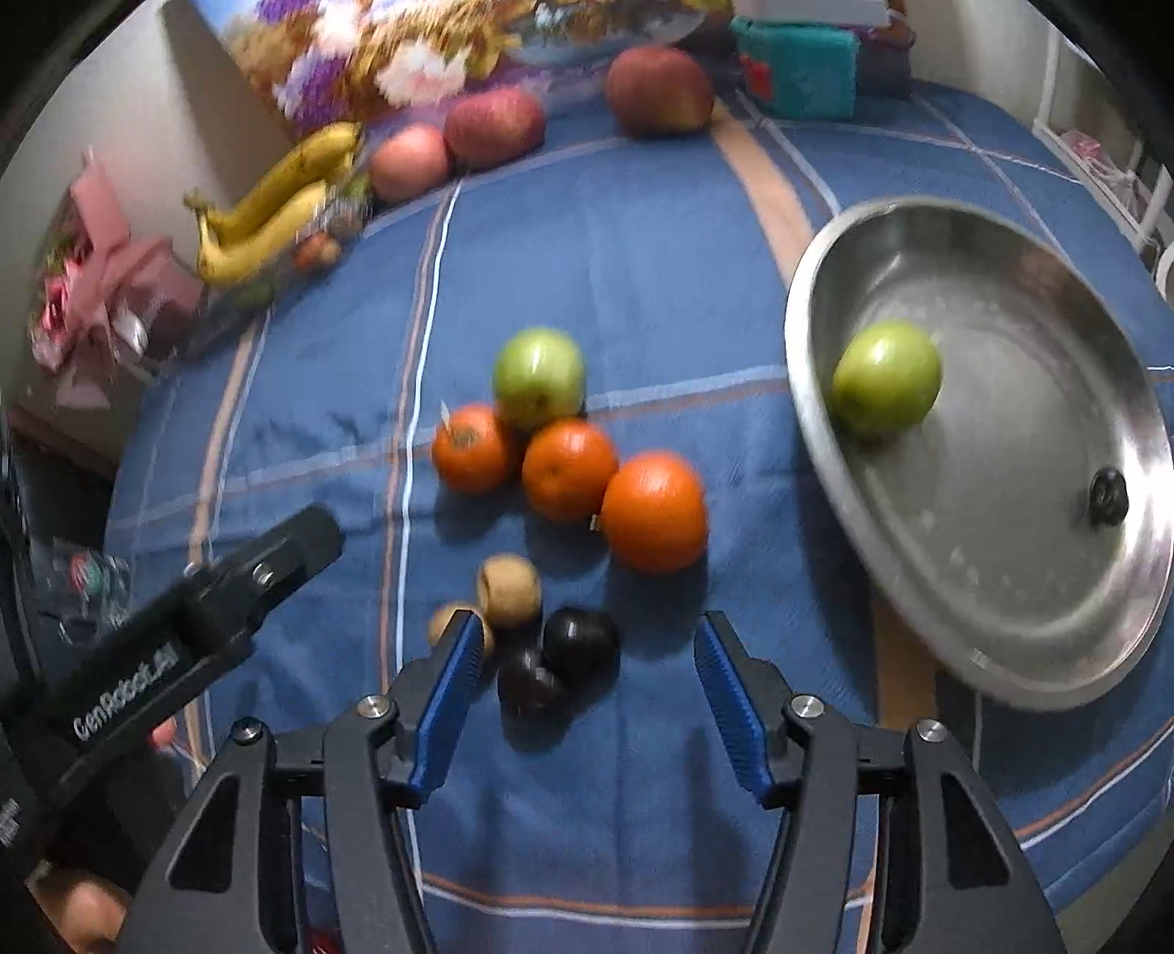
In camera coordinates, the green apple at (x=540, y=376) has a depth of 154 millimeters.
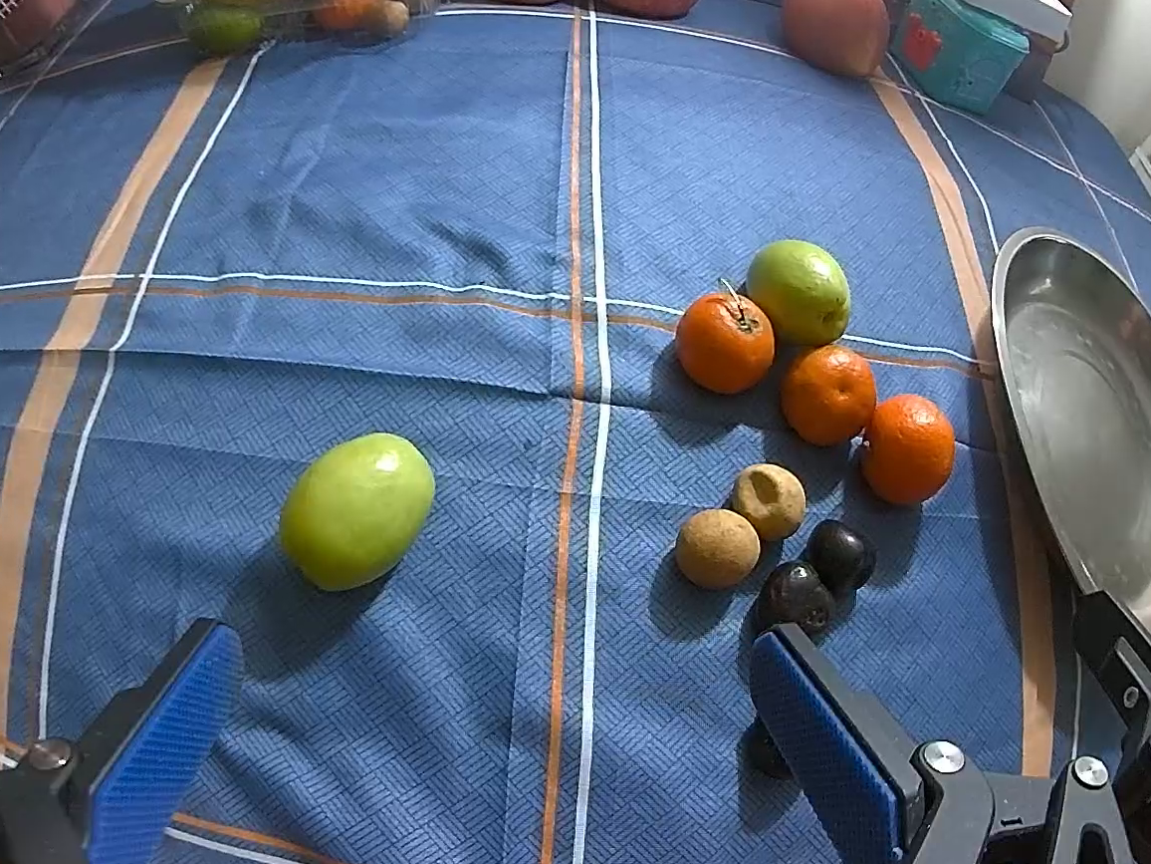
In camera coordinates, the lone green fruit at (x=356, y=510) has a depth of 165 millimeters.
